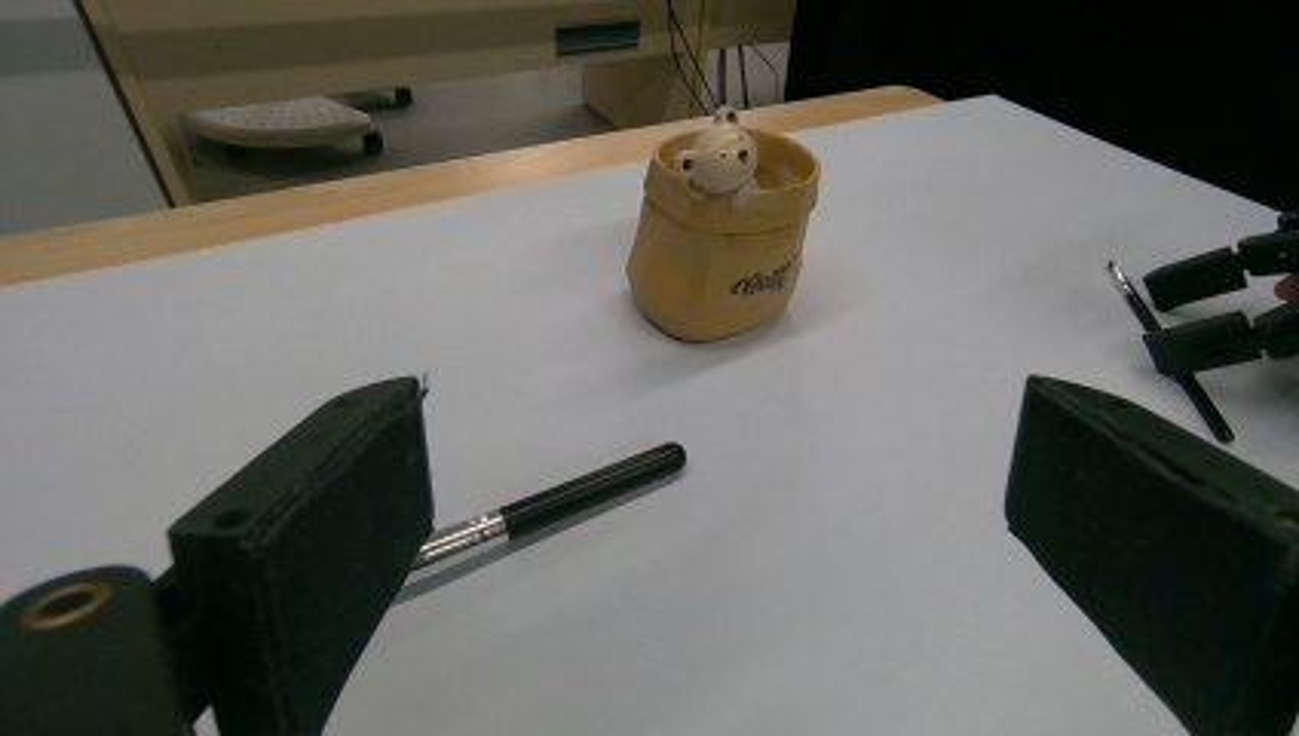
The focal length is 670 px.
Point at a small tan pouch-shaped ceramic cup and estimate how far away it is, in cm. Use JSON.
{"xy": [715, 265], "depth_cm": 28.9}
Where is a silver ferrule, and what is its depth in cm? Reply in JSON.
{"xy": [476, 535], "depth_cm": 21.9}
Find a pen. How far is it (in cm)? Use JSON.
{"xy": [1211, 415], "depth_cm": 30.1}
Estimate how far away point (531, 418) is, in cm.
27.5
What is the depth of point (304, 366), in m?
0.290
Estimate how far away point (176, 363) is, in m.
0.285
